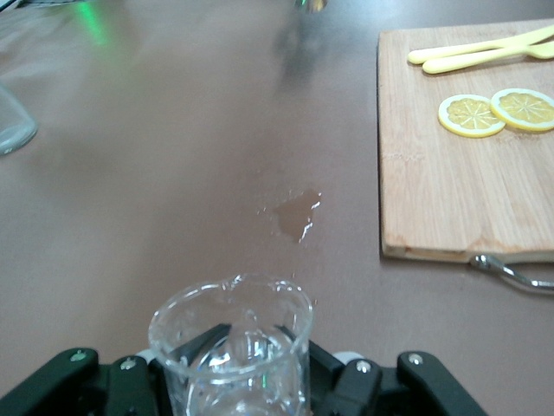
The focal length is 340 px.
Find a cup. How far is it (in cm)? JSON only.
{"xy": [229, 340], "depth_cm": 13.3}
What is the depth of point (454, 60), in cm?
35.1
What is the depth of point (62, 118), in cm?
45.6
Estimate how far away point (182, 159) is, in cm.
36.3
